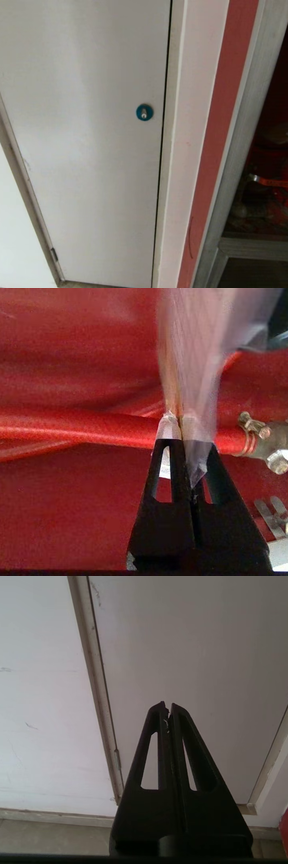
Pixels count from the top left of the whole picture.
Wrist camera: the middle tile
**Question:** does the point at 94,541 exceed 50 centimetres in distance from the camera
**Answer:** no

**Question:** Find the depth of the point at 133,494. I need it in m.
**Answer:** around 0.253 metres

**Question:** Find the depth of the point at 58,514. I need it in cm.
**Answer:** around 22.4 centimetres

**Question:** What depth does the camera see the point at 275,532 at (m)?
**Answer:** around 0.264 metres

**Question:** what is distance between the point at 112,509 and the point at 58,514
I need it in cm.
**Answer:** around 4.5 centimetres

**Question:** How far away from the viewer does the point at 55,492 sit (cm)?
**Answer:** around 23.7 centimetres

